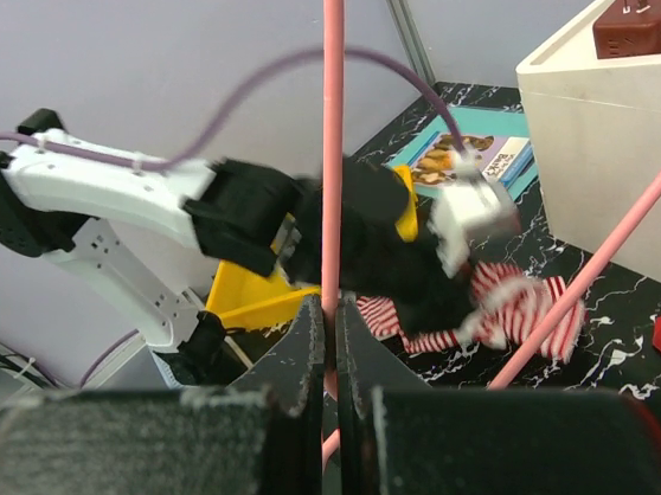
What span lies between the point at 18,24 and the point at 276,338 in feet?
1.98

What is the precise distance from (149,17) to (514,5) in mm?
631

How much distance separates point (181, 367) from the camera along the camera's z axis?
0.62 m

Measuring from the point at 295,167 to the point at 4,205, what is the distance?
25.22 inches

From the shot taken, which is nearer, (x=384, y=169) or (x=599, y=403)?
(x=599, y=403)

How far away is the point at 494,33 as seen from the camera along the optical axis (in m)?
0.89

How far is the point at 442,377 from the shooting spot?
1.861ft

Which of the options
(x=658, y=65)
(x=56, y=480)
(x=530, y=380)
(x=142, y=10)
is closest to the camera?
(x=56, y=480)

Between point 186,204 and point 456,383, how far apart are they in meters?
0.38

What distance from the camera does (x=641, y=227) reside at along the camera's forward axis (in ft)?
1.62

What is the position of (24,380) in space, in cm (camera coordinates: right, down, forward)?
(-53.6, 23.3, 81.2)

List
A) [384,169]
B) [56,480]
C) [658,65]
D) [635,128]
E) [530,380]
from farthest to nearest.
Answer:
[530,380], [635,128], [658,65], [384,169], [56,480]

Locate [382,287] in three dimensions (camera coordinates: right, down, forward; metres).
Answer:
(0.043, 0.033, 0.383)

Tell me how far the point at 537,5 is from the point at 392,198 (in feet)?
2.21

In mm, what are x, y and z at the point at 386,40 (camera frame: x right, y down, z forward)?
(126, -462, 1027)

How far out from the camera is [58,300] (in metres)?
0.82

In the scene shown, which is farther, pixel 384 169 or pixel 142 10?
pixel 142 10

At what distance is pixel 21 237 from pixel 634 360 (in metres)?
0.64

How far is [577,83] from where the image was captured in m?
0.43

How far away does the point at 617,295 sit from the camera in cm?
53.7

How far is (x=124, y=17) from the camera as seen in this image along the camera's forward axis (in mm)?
741

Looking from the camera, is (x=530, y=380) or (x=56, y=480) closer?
(x=56, y=480)

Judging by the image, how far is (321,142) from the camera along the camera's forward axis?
1019mm
